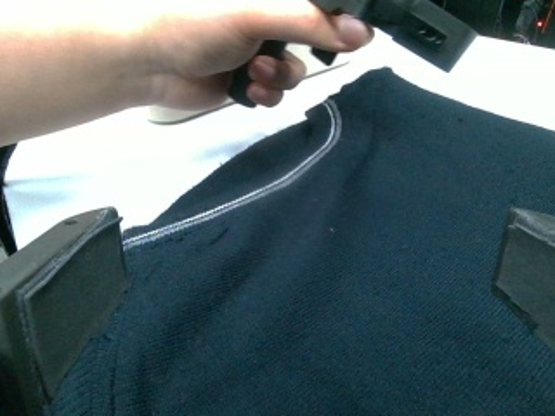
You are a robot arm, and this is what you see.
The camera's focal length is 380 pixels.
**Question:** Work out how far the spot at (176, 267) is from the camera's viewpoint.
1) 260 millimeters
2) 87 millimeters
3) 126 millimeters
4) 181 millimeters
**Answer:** 4

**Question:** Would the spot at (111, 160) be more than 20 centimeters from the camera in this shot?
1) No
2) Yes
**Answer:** 2

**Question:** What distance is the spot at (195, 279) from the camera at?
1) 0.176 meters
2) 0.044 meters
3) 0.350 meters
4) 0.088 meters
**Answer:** 1

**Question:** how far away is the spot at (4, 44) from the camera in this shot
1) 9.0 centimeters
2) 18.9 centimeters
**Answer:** 2

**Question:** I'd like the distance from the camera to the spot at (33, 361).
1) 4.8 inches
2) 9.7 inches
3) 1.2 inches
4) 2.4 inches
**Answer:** 4

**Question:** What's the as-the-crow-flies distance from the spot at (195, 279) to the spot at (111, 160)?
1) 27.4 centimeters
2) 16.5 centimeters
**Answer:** 2

